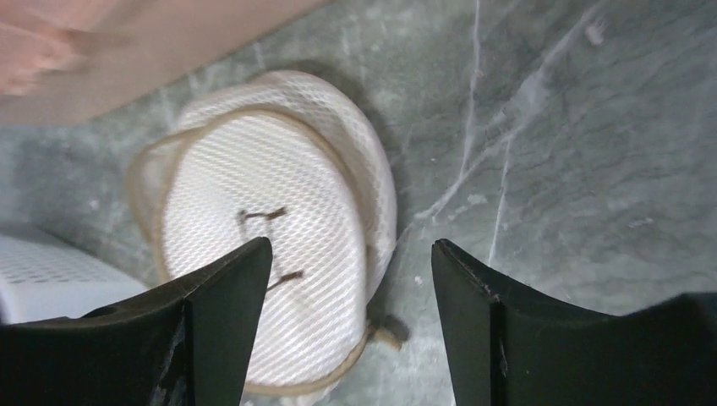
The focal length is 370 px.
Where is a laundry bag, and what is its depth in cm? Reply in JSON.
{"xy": [267, 167], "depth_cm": 20.8}
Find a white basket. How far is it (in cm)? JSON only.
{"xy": [58, 283], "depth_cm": 26.3}
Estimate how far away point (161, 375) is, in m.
0.069
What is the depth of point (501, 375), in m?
0.072
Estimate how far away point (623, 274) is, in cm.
15.3
